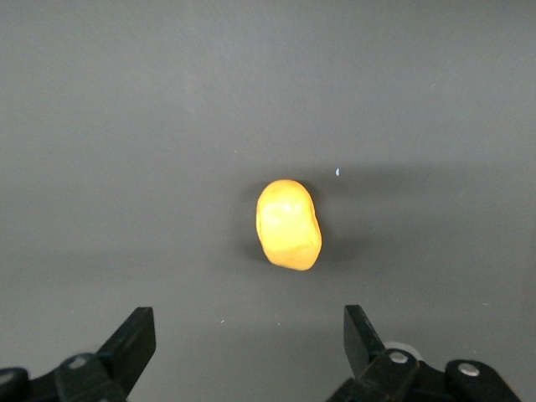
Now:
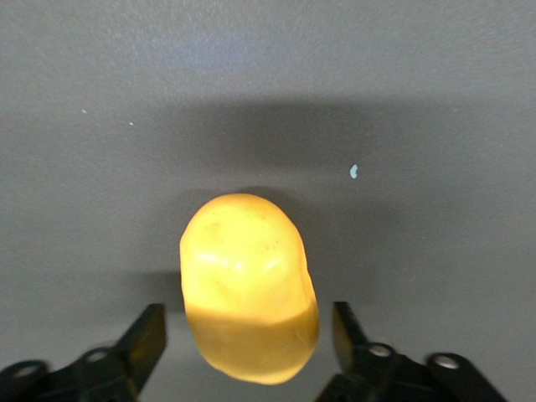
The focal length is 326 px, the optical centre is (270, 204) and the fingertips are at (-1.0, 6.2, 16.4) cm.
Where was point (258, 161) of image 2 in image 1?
[294, 161]
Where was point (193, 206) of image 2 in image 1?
[261, 189]
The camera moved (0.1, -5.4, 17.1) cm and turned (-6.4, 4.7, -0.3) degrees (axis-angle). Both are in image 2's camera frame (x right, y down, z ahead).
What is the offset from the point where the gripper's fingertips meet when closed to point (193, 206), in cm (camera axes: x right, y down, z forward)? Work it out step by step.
Match in image 1: (261, 189)
Lens distortion: small
Without the rotation = (261, 189) rotated by (6.4, -4.7, 0.3) degrees = (234, 152)
Parallax in y = 152 − 206 = -54 px
Pixels from centre = 152 − 204 = -52 px
Depth = (focal length × move down − pixels from centre × move ahead) ÷ parallax = (326 × (-5.4) − (-52) × 17.1) ÷ (-54) = (-1760.4 − (-889.2)) ÷ (-54) = -871.2 ÷ (-54) = 16.1 cm
Right of the camera = (x − centre x) × depth ÷ focal length = (193 − 270) × 16.1 ÷ 326 = -3.8 cm
Down from the camera = (y − centre y) × depth ÷ focal length = (206 − 204) × 16.1 ÷ 326 = 0.1 cm
Offset = (right, down, depth) − fingertips = (-3.8, 0.1, 16.1) − (-1.0, 6.2, 16.4) = (-2.8, -6.1, -0.3) cm
Between the fingers? no
